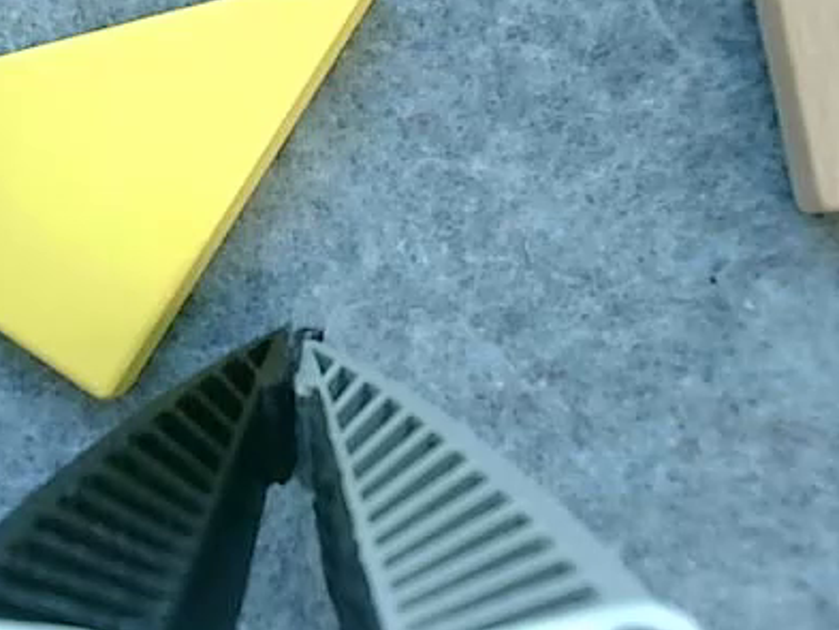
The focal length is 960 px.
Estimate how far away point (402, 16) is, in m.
0.130
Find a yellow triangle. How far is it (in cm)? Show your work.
Location: (60, 180)
Opposite edges: (50, 43), (136, 373)
Size in the image = sqrt((136 - 50)^2 + (373 - 43)^2) = 341 px
True size: about 4.5 cm
Depth = focal length * true size / size in the image = 960 * 4.5 / 341 = 12.7 cm
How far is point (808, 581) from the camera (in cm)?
12.1
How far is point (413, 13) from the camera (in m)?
0.130
